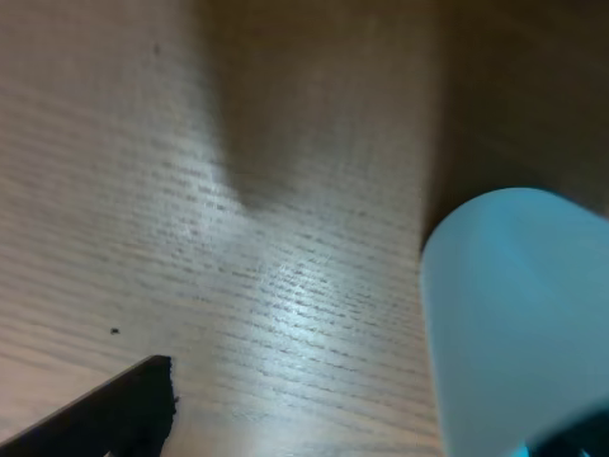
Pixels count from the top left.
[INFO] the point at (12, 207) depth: 5.4 in.
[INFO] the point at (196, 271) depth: 5.8 in.
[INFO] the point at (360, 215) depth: 5.3 in.
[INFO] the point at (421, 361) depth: 6.5 in.
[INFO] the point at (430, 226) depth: 5.4 in.
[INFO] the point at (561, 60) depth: 4.3 in.
